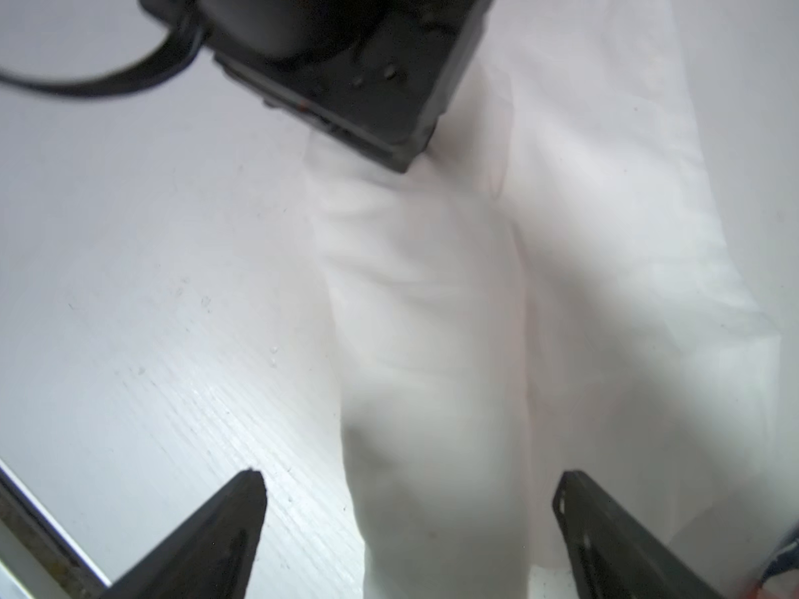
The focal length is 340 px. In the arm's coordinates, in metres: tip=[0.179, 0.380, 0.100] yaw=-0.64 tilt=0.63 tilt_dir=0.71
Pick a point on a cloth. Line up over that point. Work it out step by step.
Cloth: at (556, 333)
Spot straight below the gripper: (385, 422)
Offset right in the picture ~ 0.103 m
Offset up in the picture ~ 0.046 m
Picture right, in the arm's axes = (cos(yaw), sin(yaw)) = (cos(-0.64), sin(-0.64)) = (0.802, -0.597)
Picture up, in the arm's axes = (-sin(yaw), cos(yaw)) = (0.597, 0.802)
Move = offset right * picture right + offset up * picture up = 0.103 * (0.802, -0.597) + 0.046 * (0.597, 0.802) = (0.110, -0.025) m
Goal = tip + move = (0.179, 0.380) + (0.110, -0.025) = (0.289, 0.355) m
Distance to move = sqrt(0.110**2 + (-0.025)**2) = 0.113 m
Lined up before moving (within 0.02 m)? 0.113 >= 0.02, so no
